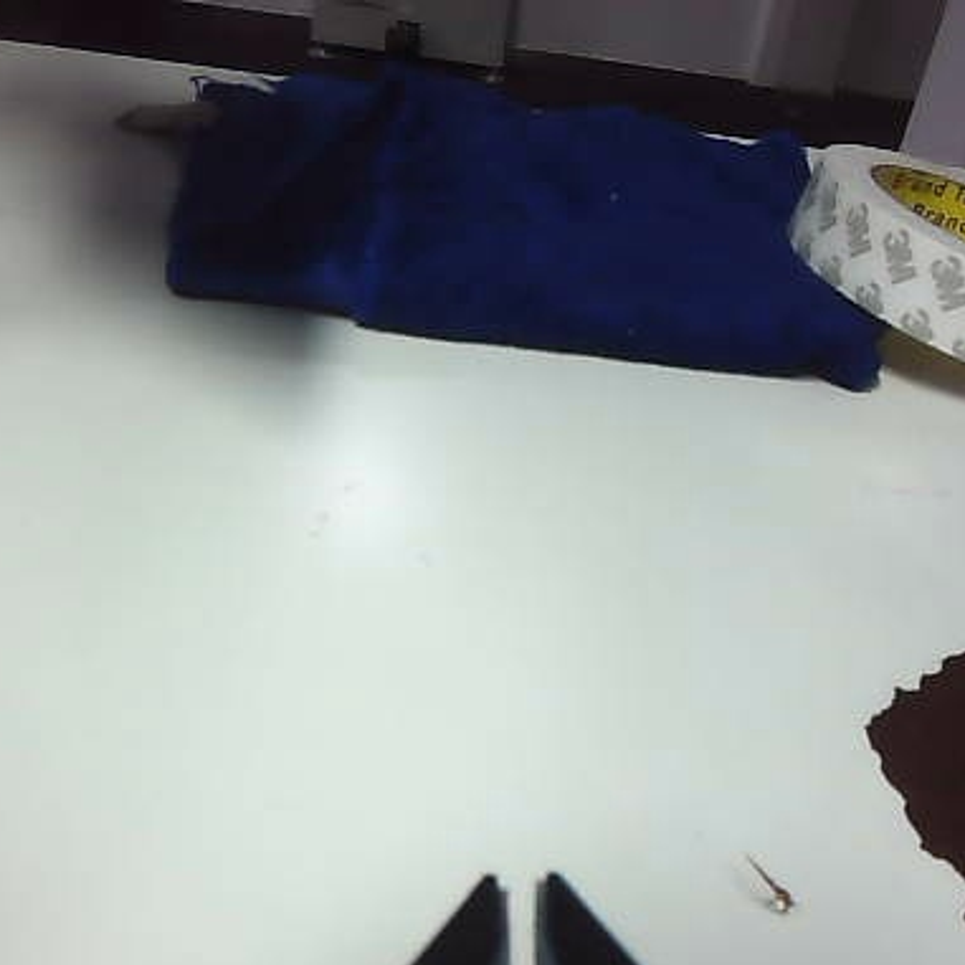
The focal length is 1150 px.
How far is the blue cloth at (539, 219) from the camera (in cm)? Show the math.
Physical size: about 19.6 cm
Endpoints: (186, 169), (796, 256)
Size in pixels = sqrt((796 - 186)^2 + (256 - 169)^2) = 616 px
Distance from the camera = focal length * physical size / size in pixels = 1150 * 19.6 / 616 = 36.6 cm
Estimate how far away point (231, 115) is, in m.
0.421
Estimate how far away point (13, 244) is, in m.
0.332
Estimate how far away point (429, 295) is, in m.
0.318
